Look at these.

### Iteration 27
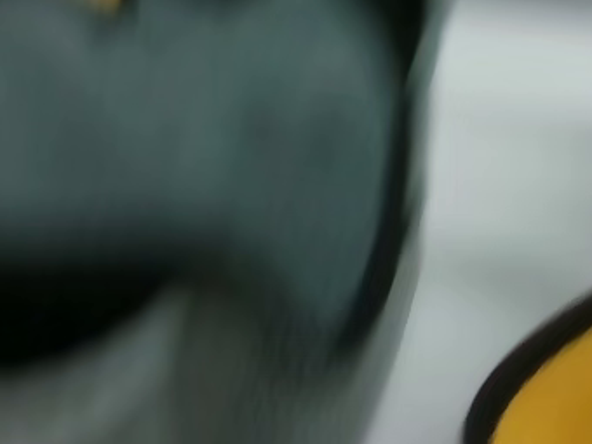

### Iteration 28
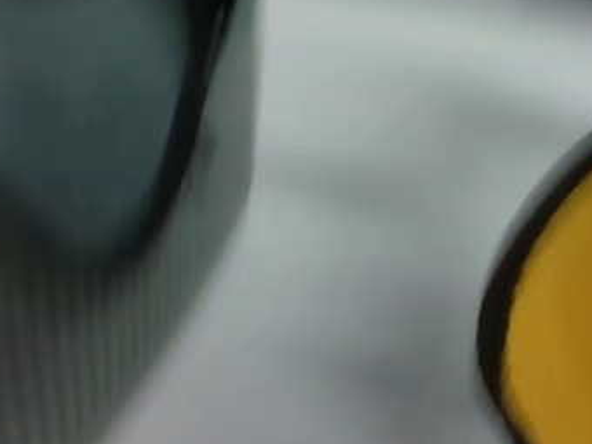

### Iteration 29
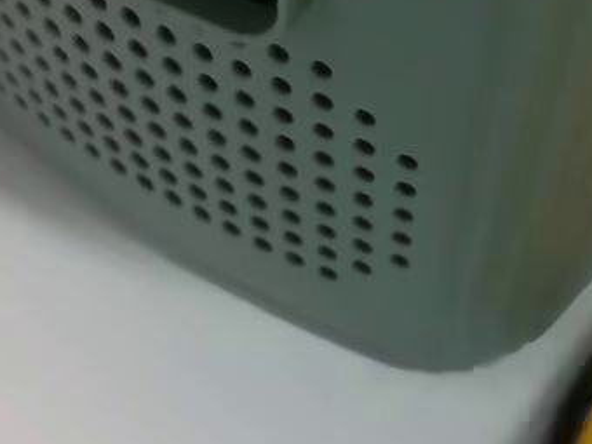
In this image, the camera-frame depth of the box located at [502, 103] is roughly 203mm.
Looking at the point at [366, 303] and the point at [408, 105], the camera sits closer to the point at [408, 105].
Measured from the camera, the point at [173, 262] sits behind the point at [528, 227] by 99mm.
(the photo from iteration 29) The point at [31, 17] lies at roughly 273mm from the camera.
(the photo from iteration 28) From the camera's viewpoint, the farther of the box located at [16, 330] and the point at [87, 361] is the point at [87, 361].
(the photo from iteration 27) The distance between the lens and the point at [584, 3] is 845mm.
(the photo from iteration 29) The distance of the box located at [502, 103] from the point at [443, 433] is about 134mm.
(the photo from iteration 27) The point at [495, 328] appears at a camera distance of 586mm.
